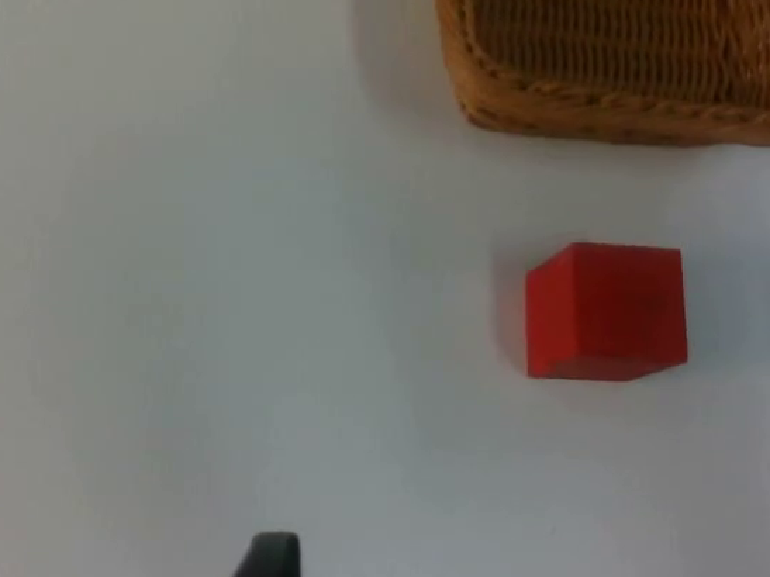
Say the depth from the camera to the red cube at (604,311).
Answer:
approximately 34.8 centimeters
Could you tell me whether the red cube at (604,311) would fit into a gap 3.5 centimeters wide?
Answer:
no
